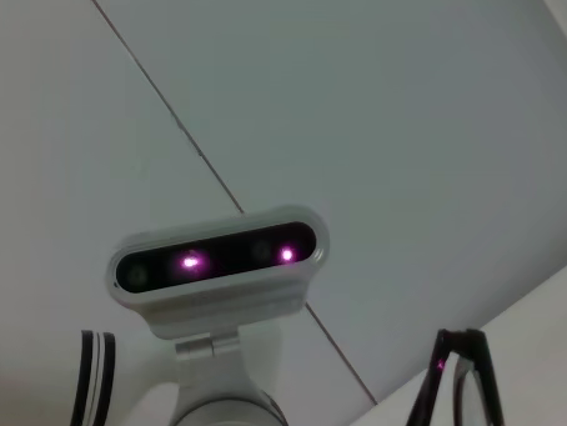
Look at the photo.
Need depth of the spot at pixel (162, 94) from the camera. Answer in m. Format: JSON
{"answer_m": 0.672}
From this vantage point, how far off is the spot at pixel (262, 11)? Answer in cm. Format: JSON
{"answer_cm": 68.5}
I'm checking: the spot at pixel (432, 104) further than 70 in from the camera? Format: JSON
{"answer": false}
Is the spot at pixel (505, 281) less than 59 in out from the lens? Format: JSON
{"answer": true}
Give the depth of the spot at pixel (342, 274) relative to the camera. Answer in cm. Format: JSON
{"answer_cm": 72.9}
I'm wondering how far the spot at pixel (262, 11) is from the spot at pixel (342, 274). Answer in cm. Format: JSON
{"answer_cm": 25.8}
